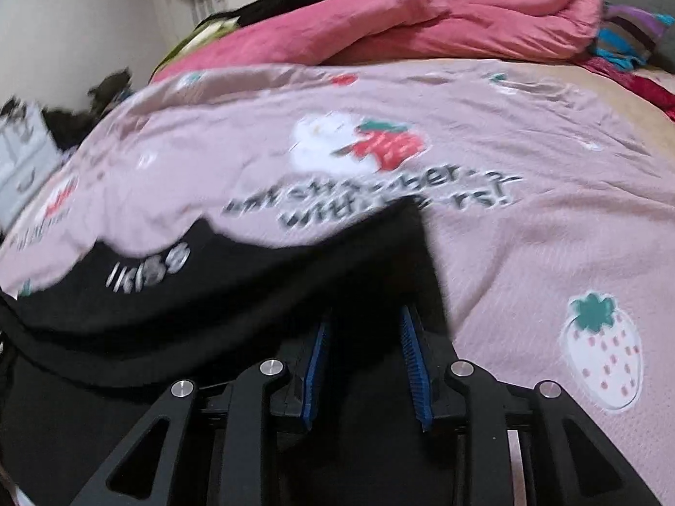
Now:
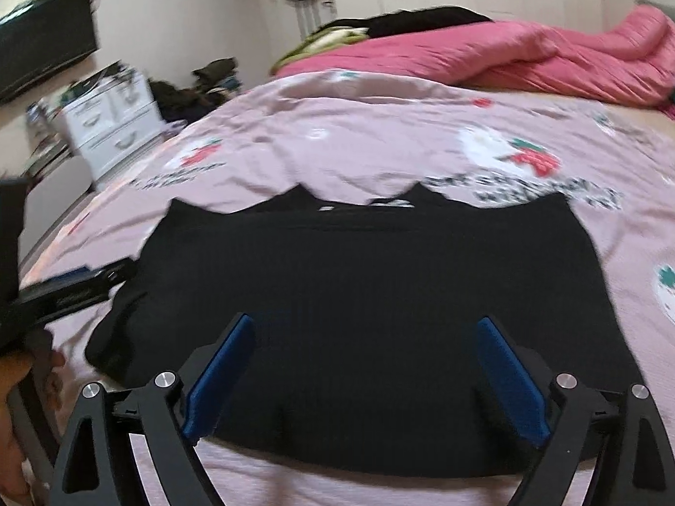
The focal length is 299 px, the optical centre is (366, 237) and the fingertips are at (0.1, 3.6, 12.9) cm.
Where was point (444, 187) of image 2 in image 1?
[241, 216]
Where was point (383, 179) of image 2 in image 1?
[183, 214]
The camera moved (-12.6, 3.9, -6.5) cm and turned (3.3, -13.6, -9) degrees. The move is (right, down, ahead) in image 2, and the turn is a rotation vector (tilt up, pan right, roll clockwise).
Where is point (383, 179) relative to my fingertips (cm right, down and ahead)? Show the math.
Match in image 1: (183, 214)
Lens distortion: too large to triangulate
Depth by eye ~ 34.4 cm
Right of the camera ~ 2.1 cm
Down from the camera ~ -6.8 cm
From the fingertips = (right, down, depth) - fingertips = (2.1, -6.8, 34.4) - (0.1, 3.6, 12.9) = (2.0, -10.4, 21.5) cm
If I closed now, would that point be between the fingertips? no
